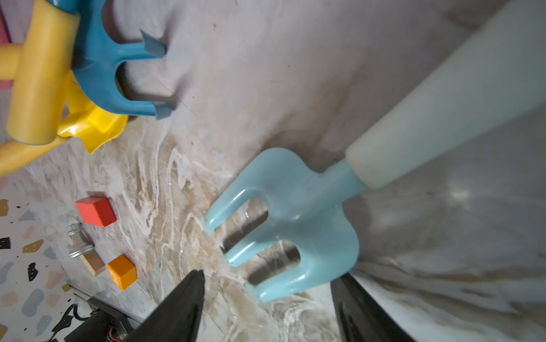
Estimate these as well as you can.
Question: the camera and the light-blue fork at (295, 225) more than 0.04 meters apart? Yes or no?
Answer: yes

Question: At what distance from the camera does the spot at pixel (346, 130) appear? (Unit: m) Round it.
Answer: 0.08 meters

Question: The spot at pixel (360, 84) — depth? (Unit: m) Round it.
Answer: 0.07 meters

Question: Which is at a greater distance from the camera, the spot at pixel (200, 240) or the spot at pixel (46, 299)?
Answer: the spot at pixel (46, 299)

